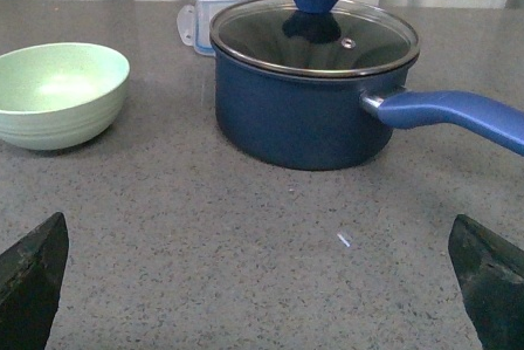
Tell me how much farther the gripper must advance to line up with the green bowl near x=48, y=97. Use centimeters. 31.5
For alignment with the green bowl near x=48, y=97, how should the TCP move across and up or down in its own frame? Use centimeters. left: 16.2; down: 13.0
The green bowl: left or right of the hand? left
